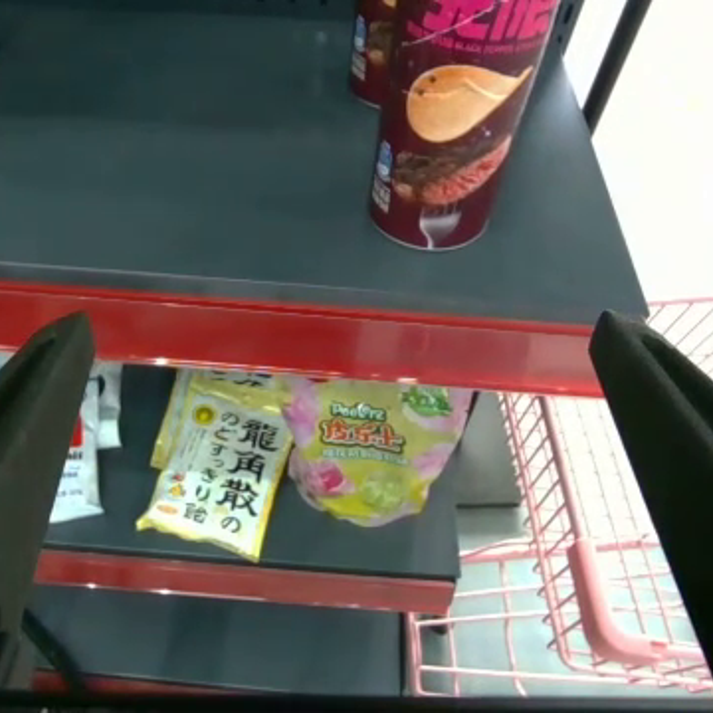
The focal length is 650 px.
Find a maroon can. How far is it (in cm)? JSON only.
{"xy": [470, 46], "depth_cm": 25.7}
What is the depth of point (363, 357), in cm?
33.4
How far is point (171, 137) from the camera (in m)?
0.406
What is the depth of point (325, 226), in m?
0.353
